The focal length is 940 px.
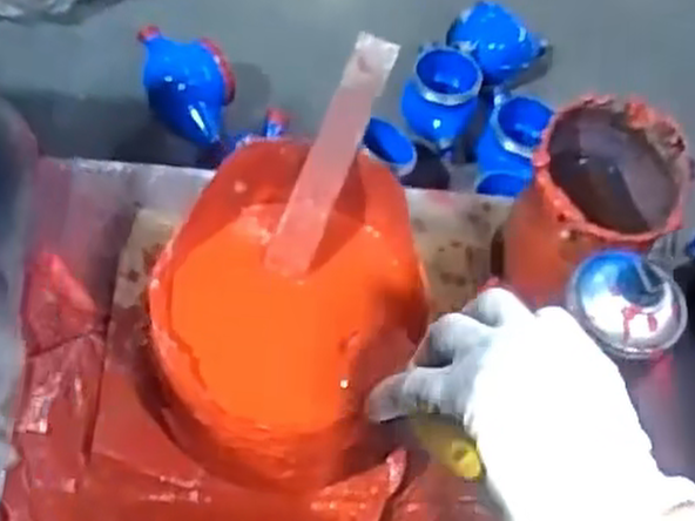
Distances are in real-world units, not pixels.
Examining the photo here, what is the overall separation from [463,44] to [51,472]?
0.678 metres

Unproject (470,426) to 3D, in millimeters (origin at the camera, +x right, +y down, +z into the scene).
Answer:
(52, 70, 397)

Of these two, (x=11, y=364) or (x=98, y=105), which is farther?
(x=98, y=105)

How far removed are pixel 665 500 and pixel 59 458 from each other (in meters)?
0.349

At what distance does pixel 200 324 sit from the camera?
21.37 inches

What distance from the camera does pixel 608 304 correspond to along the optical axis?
1.627 ft

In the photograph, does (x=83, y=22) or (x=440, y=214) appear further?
(x=83, y=22)

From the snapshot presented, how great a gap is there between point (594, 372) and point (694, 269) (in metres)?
0.613

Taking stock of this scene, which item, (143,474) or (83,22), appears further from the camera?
(83,22)

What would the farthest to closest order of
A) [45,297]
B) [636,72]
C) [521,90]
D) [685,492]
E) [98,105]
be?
[636,72] → [521,90] → [98,105] → [45,297] → [685,492]

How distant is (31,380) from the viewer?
0.574 m

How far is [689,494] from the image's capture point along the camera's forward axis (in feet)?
1.278

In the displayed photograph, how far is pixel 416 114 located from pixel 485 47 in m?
0.120

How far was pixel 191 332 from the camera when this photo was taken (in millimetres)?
541

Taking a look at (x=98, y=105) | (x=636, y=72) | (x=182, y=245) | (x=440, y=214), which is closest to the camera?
(x=182, y=245)

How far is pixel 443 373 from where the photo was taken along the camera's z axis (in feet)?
1.371

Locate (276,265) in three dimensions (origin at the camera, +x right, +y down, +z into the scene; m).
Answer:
(-0.042, 0.003, 0.553)

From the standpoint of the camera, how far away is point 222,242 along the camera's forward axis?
0.545 meters

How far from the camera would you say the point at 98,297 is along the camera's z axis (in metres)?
0.632

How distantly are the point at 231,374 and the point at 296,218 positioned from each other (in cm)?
10.0

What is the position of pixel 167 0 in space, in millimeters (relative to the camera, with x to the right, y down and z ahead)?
(-213, -308, 1105)

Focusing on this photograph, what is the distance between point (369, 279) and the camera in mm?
563

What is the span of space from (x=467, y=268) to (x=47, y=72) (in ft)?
1.989
